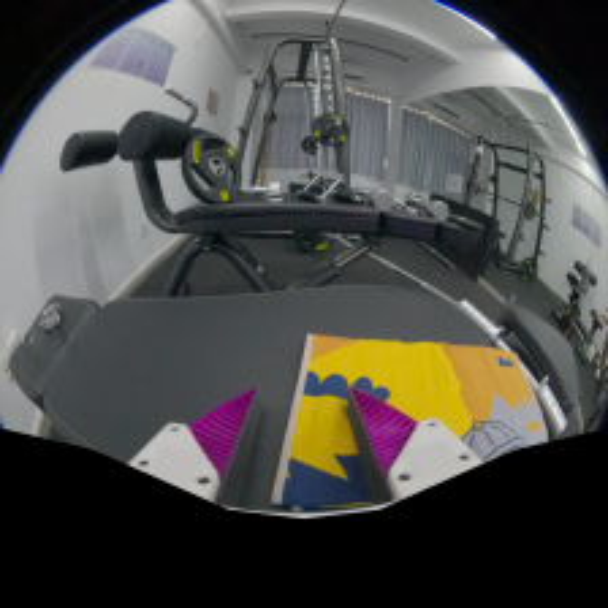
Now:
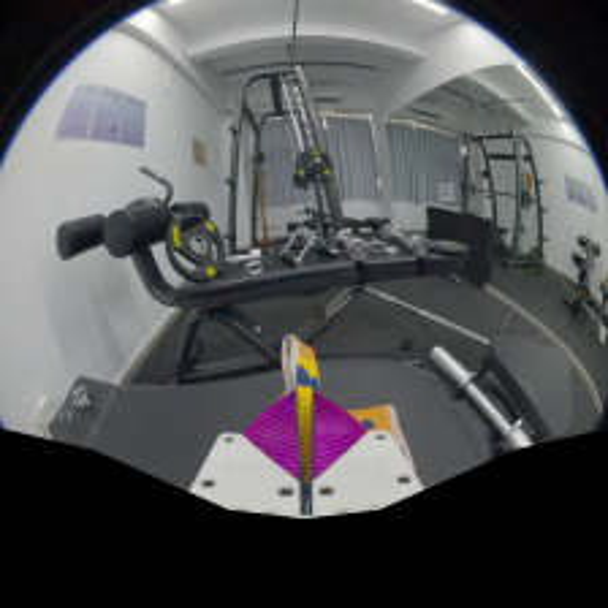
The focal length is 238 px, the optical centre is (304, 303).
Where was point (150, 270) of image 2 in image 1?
[153, 193]
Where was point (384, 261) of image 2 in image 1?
[406, 217]
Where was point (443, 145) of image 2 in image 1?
[456, 143]
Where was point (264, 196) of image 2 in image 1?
[267, 156]
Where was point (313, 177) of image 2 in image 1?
[327, 140]
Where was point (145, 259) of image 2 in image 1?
[149, 181]
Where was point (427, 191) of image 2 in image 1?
[432, 181]
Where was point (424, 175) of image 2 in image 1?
[431, 165]
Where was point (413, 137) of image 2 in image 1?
[428, 128]
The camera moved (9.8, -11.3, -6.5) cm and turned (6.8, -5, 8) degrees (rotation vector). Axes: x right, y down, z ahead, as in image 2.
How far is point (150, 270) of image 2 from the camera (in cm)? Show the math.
Match in image 1: (153, 193)
Lens distortion: too large to triangulate
Estimated depth ≈ 83.2 cm
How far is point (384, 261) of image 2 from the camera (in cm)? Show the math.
Match in image 1: (406, 217)
Lens distortion: too large to triangulate
Estimated depth ≈ 78.8 cm
